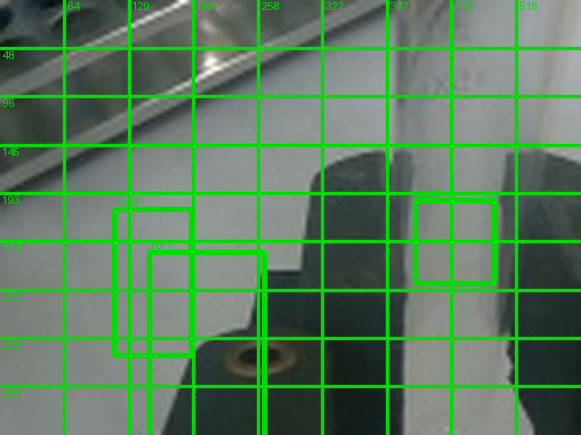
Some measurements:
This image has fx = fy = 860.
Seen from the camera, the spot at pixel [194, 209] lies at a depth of 11.1 in.
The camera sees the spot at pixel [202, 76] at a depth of 12.2 in.
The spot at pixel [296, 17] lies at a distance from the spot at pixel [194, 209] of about 3.5 in.
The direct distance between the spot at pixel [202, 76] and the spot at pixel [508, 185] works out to 9.5 in.
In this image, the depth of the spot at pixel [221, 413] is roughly 2.6 in.
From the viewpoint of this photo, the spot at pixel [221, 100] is 12.5 in away.
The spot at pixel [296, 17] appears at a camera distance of 12.6 in.
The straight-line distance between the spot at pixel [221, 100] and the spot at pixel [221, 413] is 10.2 in.
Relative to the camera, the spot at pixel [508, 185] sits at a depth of 3.1 in.
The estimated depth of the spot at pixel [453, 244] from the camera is 3.3 in.
